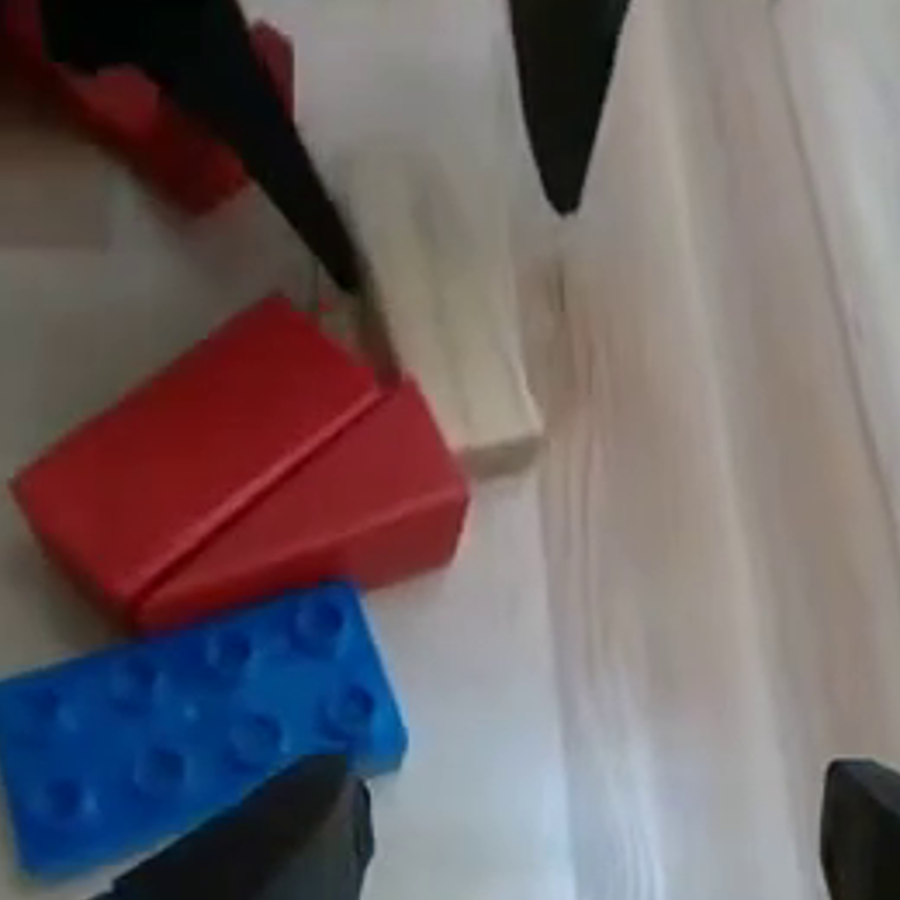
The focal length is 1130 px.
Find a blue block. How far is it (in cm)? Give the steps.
Location: (143, 728)
Edges: (4, 787), (382, 671)
Span in the image = √((382 − 4)² + (787 − 671)²) = 395 px
Physical span ≈ 6.4 cm
Distance from the camera = focal length × physical span / span in the image = 1130 × 6.4 / 395 = 18.3 cm
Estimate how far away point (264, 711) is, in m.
0.19
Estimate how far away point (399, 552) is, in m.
0.21
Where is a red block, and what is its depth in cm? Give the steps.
Location: (164, 465)
Edges: (56, 560), (321, 332)
Span in the image = √((321 − 56)² + (560 − 332)²) = 350 px
Physical span ≈ 6.2 cm
Distance from the camera = focal length × physical span / span in the image = 1130 × 6.2 / 350 = 20.0 cm
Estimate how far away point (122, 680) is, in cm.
18.7
